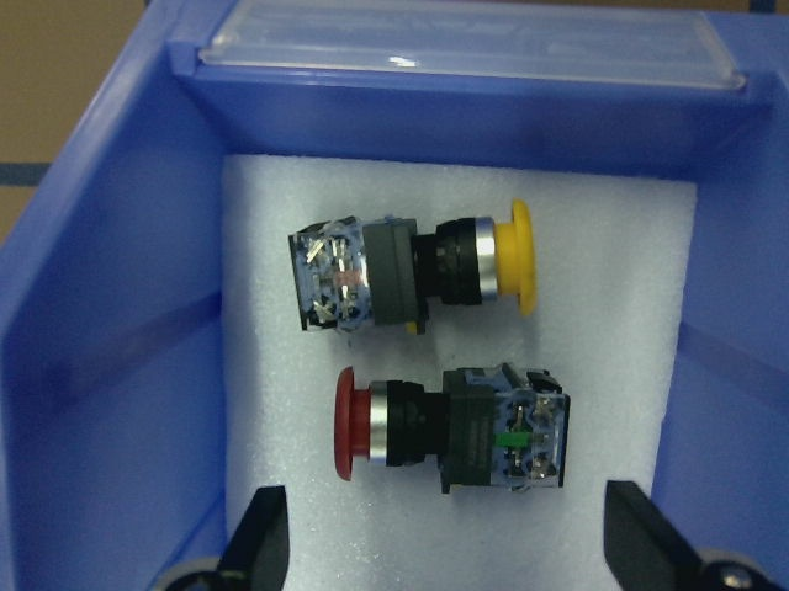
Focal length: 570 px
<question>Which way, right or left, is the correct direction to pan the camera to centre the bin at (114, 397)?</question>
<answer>Left</answer>
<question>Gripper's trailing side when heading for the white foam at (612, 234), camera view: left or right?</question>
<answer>Left</answer>
